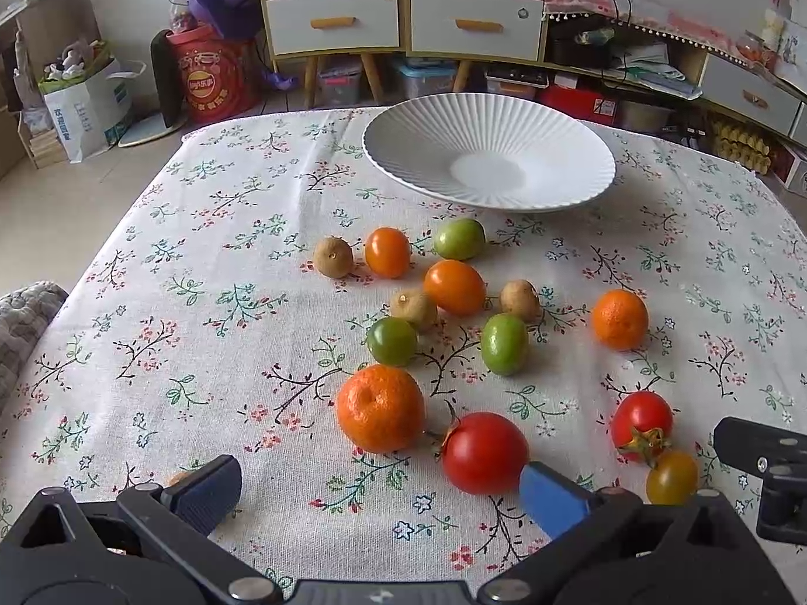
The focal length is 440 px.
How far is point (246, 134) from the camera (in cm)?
42.4
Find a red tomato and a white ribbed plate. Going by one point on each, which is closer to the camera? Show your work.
Red tomato: pixel (486, 451), depth: about 17.9 cm
White ribbed plate: pixel (480, 150), depth: about 35.5 cm
Depths: 17.9 < 35.5
Closer to the camera: red tomato
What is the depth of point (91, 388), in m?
0.24
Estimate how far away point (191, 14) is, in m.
0.92
